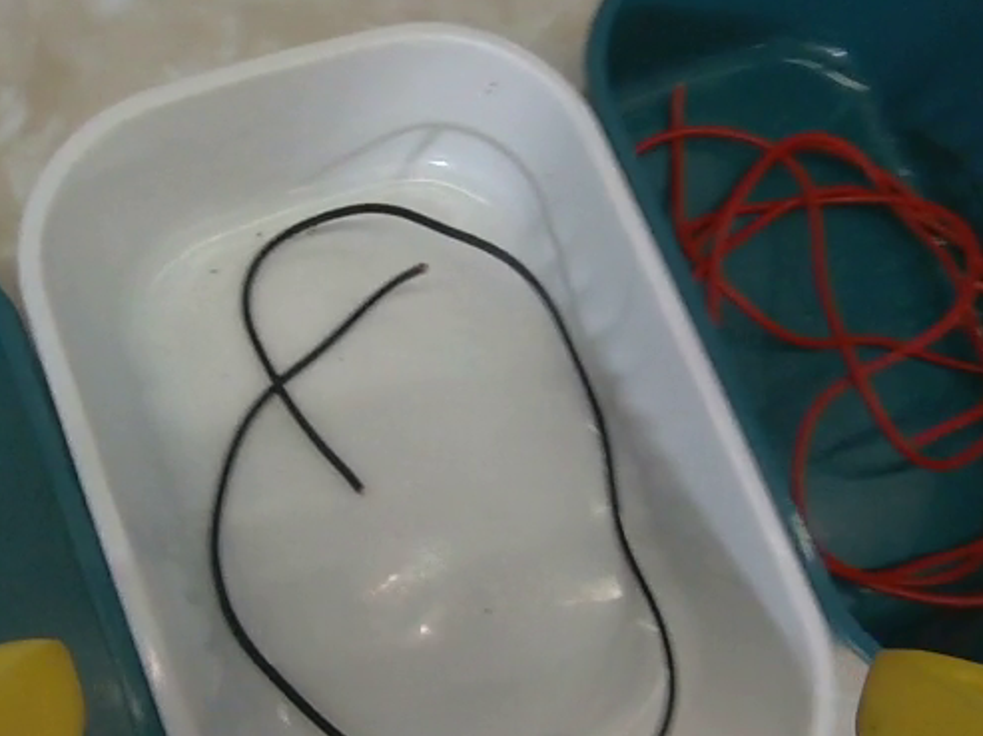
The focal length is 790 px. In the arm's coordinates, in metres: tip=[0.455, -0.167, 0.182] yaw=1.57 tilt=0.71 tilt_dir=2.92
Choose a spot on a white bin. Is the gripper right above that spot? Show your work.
White bin: pixel (457, 611)
Spot straight below the gripper: (374, 624)
Gap right in the picture ≈ 0.027 m
Gap up in the picture ≈ 0.004 m
Picture right, in the arm's axes = (cos(yaw), sin(yaw)) = (cos(1.57), sin(1.57)) = (0.001, 1.000)
Picture up, in the arm's axes = (-sin(yaw), cos(yaw)) = (-1.000, 0.001)
Move = gap right × picture right + gap up × picture up = 0.027 × (0.001, 1.000) + 0.004 × (-1.000, 0.001) = (-0.004, 0.027) m
Goal = tip + move = (0.455, -0.167) + (-0.004, 0.027) = (0.451, -0.140) m
Distance to move = √((-0.004)² + 0.027²) = 0.027 m
Lined up (within 0.02 m)? 0.027 ≥ 0.02, so no
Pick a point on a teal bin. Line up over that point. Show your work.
Teal bin: pixel (872, 28)
Spot straight below the gripper: (374, 624)
Gap right in the picture ≈ 0.182 m
Gap up in the picture ≈ 0.222 m
Picture right, in the arm's axes = (cos(yaw), sin(yaw)) = (cos(1.57), sin(1.57)) = (0.001, 1.000)
Picture up, in the arm's axes = (-sin(yaw), cos(yaw)) = (-1.000, 0.001)
Move = gap right × picture right + gap up × picture up = 0.182 × (0.001, 1.000) + 0.222 × (-1.000, 0.001) = (-0.222, 0.182) m
Goal = tip + move = (0.455, -0.167) + (-0.222, 0.182) = (0.233, 0.015) m
Distance to move = √((-0.222)² + 0.182²) = 0.287 m
Already lined up (within 0.02 m)? 0.287 ≥ 0.02, so no
